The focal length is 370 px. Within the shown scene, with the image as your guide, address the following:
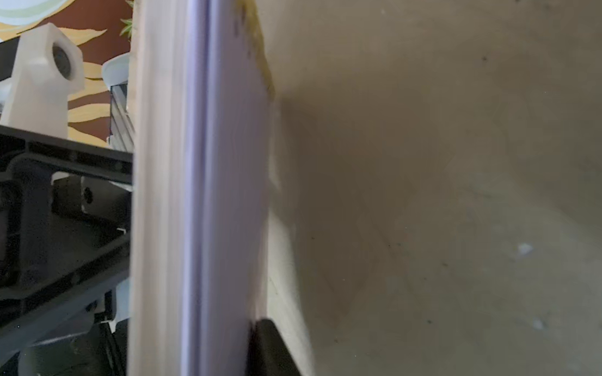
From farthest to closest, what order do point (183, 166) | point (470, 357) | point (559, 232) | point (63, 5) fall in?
point (63, 5)
point (470, 357)
point (559, 232)
point (183, 166)

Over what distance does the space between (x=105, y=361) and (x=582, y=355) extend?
26.4cm

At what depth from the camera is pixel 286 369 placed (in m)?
0.08

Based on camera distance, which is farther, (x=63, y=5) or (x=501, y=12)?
(x=63, y=5)

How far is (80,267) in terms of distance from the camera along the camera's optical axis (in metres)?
0.11

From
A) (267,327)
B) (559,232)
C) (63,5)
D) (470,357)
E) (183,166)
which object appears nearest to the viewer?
(183,166)

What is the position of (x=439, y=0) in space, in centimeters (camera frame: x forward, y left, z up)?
(12.2, -4.2, 5.5)

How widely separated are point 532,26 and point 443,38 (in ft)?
0.07

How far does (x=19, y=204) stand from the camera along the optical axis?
0.11 m

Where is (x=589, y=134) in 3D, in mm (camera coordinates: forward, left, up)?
(108, -67, 14)

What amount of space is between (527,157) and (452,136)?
0.065 feet

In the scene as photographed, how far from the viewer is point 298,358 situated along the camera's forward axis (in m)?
0.21

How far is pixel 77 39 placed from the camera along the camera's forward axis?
0.37m

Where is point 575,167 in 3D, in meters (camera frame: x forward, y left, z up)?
(0.112, -0.066, 0.006)

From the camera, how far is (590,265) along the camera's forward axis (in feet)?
0.38

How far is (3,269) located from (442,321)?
14.7 centimetres

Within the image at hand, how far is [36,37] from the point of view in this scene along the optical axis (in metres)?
0.17

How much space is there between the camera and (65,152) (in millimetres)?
114

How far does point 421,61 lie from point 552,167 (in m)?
0.04

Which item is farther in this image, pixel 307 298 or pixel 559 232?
pixel 307 298

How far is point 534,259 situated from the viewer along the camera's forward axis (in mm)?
124

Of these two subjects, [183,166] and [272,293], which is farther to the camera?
[272,293]
